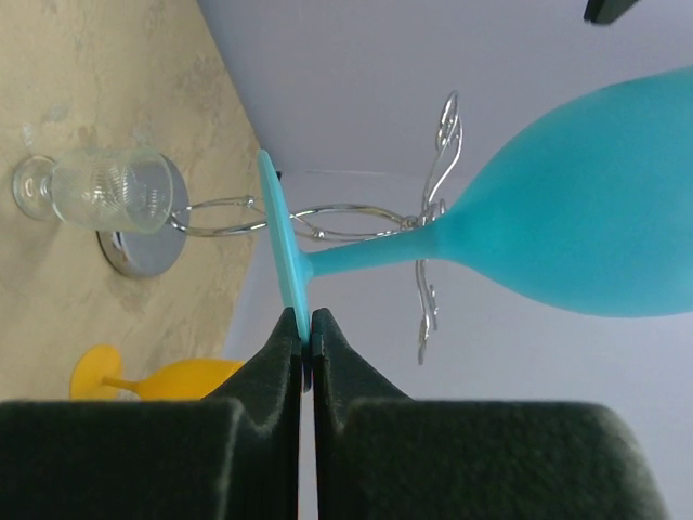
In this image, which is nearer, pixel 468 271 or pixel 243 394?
pixel 243 394

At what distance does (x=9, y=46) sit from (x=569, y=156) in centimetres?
42.1

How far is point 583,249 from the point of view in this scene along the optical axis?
13.9 centimetres

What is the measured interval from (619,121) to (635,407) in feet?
2.075

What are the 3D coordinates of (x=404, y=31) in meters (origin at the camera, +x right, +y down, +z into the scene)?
(0.077, -0.310, 0.650)

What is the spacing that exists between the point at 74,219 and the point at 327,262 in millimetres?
302

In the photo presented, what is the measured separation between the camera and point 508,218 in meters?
0.143

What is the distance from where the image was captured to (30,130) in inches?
14.89

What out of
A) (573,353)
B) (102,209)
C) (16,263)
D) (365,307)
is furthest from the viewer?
(365,307)

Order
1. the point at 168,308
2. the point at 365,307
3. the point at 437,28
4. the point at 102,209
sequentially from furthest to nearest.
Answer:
the point at 365,307, the point at 437,28, the point at 168,308, the point at 102,209

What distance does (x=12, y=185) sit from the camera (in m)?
0.365

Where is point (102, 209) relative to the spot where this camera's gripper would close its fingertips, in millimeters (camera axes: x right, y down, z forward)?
(-174, -56, 197)

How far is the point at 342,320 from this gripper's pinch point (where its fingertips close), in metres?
0.628

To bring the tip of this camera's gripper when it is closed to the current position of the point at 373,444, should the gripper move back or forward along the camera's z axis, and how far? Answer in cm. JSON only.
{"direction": "back", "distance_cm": 11.6}

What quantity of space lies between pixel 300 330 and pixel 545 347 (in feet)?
2.176

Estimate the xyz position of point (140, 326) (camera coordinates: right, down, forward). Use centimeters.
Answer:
(-24.6, 7.9, 54.0)

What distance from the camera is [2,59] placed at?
13.78 inches

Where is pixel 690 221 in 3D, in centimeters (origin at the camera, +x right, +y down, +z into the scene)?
(9.2, -1.0, 13.2)

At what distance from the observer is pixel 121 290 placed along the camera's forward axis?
50.5 centimetres

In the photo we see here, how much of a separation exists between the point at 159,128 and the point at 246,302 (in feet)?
1.160

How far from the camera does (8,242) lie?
36.5 cm

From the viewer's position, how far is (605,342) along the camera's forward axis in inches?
27.27

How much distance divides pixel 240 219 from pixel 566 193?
27.24 inches

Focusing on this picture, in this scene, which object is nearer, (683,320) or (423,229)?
(423,229)

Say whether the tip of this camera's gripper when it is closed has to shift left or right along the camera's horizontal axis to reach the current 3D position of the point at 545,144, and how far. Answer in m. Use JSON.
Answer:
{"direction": "right", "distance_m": 0.072}

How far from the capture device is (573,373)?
67.7 centimetres

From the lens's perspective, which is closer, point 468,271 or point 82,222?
point 82,222
